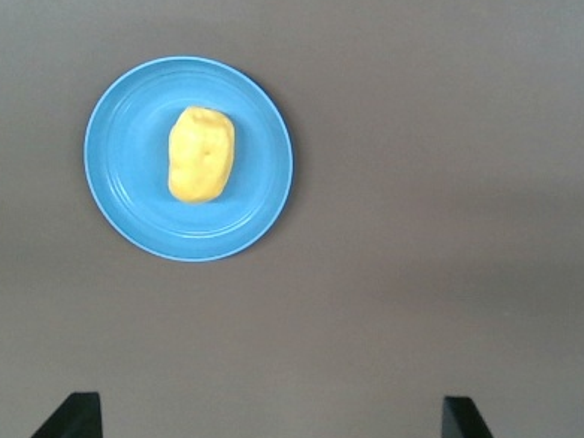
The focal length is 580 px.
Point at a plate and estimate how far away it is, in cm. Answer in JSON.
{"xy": [260, 159], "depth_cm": 56.8}
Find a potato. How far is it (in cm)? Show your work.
Location: (200, 153)
Endpoints: (202, 108), (202, 201)
Span in pixels = 201 - 108 = 93 px
Real span ≈ 8.5 cm
Depth = focal length · real span / span in pixels = 580 · 8.5 / 93 = 53.0 cm
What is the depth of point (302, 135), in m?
0.570
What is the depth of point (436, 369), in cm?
63.0
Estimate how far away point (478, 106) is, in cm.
56.3
